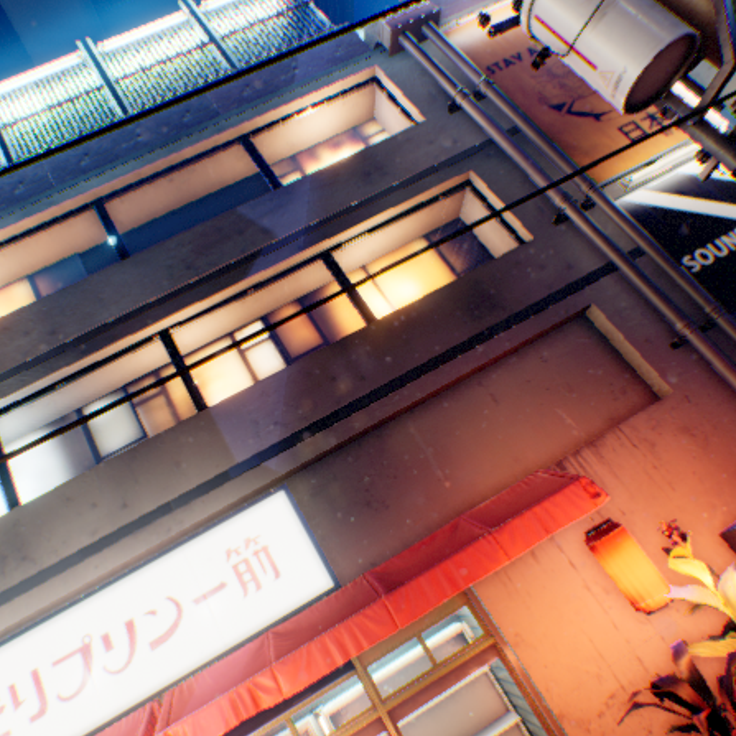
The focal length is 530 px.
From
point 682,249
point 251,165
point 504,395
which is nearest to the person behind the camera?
point 504,395

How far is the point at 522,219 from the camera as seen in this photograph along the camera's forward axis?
8.69m

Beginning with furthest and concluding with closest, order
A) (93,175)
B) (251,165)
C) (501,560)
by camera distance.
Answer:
(251,165)
(93,175)
(501,560)

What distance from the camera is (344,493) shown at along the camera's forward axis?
6933 mm

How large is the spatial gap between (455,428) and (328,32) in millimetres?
8300

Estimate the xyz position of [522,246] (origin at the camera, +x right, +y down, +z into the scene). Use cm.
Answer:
(233, -182, 846)

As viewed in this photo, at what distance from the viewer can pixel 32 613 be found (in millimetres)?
5892

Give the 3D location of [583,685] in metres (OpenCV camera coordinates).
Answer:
(2.37, 3.54, 5.75)

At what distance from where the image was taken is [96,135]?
3708mm

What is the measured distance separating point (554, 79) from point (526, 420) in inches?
245

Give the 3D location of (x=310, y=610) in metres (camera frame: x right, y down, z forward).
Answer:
(-0.67, 2.79, 5.79)

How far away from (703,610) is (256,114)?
32.9 feet

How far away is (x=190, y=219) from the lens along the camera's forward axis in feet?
32.8

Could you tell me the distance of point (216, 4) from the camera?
11.2 meters

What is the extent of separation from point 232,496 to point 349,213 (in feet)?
15.9

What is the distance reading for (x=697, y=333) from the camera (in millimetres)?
7389

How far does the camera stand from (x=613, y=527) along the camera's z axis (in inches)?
230

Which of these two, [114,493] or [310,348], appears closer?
[114,493]

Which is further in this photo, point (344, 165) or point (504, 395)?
point (344, 165)

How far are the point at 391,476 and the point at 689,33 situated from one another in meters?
5.46

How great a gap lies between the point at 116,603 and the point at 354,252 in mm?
6408

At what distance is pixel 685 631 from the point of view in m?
6.04
